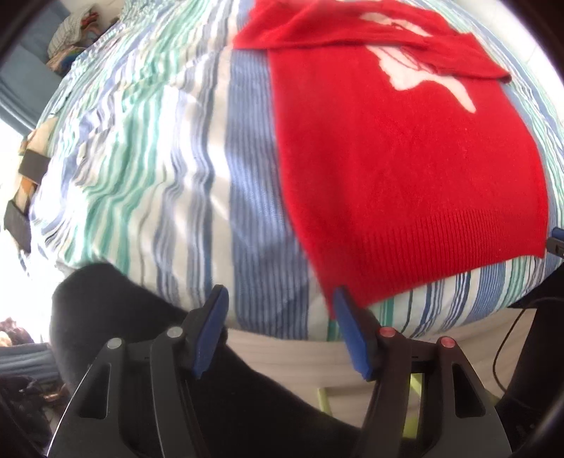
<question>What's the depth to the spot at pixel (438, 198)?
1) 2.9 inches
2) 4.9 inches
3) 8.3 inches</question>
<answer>2)</answer>
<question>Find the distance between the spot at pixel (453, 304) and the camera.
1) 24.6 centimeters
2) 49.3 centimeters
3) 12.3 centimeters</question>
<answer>3)</answer>
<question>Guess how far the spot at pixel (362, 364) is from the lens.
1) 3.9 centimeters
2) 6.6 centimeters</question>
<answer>2)</answer>
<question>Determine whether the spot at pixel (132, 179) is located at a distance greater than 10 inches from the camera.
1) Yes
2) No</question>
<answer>2)</answer>
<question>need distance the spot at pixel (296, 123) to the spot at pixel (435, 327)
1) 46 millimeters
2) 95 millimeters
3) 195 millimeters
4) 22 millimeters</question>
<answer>3)</answer>
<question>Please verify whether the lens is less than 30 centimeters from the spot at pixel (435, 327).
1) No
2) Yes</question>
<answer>2)</answer>
